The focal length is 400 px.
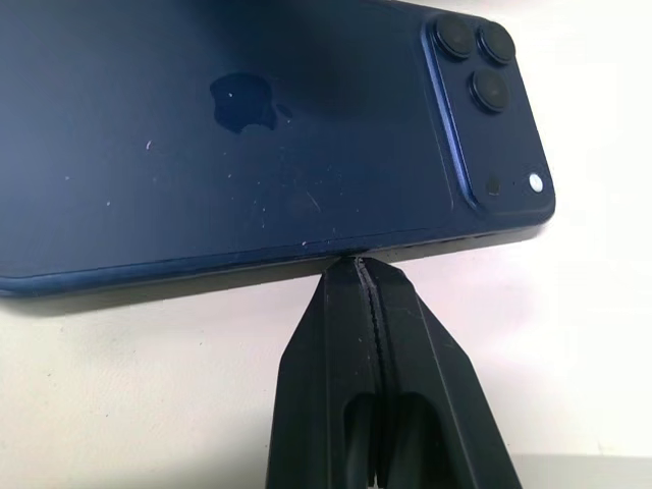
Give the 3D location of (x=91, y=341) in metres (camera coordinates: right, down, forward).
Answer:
(-0.048, 0.020, 0.083)

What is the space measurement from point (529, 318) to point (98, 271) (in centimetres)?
12.1

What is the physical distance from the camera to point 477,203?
0.115m

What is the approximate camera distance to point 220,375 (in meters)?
0.090

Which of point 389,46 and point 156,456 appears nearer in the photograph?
point 156,456

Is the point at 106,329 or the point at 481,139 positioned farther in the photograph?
the point at 481,139

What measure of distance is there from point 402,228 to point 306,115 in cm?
3.7

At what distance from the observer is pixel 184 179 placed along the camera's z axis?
0.083 m

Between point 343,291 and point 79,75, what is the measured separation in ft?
0.224

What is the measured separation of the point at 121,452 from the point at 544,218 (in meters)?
0.133

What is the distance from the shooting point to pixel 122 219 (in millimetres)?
77

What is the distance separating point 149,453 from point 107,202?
0.171 ft

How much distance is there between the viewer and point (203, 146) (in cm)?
8.6

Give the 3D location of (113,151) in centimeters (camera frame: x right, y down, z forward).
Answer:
(-4.1, -1.8, 7.9)

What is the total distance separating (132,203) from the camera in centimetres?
7.8

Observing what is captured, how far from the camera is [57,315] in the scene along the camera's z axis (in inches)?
3.20

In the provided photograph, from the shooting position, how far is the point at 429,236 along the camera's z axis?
105mm

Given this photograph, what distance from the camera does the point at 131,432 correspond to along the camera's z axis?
0.082 m

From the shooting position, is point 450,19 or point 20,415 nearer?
point 20,415

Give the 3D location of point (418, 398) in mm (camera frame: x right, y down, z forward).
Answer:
(14, 22, 57)

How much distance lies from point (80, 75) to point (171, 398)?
0.069m
